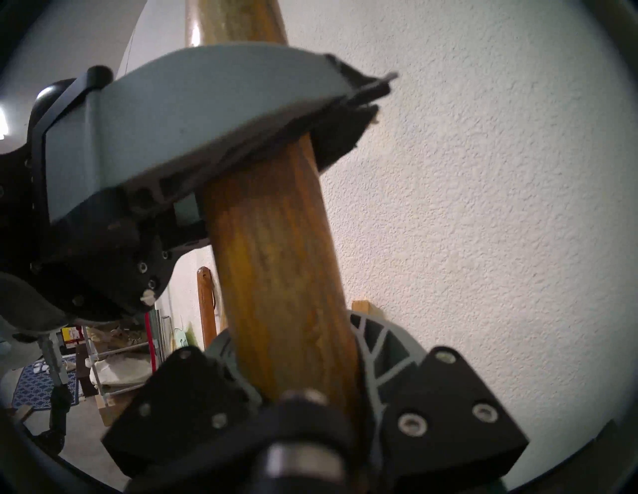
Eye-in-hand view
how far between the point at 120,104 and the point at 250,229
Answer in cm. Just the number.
4.0
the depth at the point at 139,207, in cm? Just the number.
5.5
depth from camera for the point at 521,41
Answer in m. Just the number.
0.154
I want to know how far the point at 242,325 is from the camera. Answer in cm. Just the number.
6.7
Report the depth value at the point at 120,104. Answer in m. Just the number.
0.041
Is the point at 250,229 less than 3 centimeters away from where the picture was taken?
no
